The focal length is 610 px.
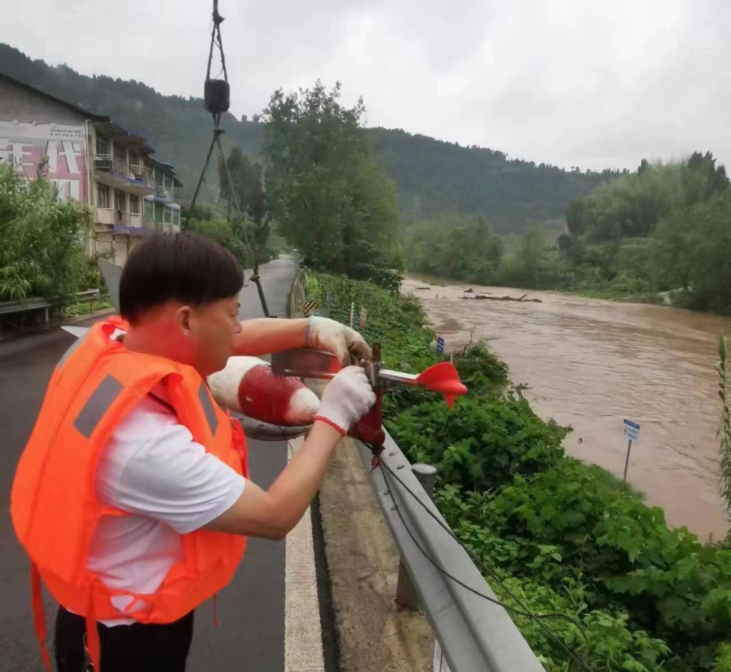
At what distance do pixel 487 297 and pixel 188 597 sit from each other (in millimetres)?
46068

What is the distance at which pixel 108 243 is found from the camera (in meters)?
29.0

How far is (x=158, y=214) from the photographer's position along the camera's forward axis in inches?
1571

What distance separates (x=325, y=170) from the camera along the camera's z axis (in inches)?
1449

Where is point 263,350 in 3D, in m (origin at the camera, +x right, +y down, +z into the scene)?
(-0.32, 0.05, 1.89)

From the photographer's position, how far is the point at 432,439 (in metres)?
4.93

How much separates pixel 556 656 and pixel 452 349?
14632 millimetres

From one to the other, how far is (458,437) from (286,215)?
34.0 m

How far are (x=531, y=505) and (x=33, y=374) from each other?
25.0ft

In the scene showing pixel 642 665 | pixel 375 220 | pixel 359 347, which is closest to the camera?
pixel 359 347

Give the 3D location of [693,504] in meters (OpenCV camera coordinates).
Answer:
(4.31, 2.21, 7.98)

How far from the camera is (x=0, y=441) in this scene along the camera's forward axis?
18.9 ft

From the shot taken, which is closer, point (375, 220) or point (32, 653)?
point (32, 653)

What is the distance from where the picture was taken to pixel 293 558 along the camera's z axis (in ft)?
11.7

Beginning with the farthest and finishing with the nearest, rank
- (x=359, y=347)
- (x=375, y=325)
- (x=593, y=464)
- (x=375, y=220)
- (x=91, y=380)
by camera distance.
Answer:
(x=375, y=220), (x=375, y=325), (x=593, y=464), (x=359, y=347), (x=91, y=380)

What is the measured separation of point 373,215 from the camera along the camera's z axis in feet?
131

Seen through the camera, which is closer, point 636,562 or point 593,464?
point 636,562

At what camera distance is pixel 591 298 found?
52500 mm

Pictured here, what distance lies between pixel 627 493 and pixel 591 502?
357 cm

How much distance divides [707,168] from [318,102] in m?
61.0

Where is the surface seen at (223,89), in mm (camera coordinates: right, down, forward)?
(-598, -1041, 2564)

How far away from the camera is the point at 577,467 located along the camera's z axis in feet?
15.3

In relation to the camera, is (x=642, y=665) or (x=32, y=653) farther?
(x=32, y=653)
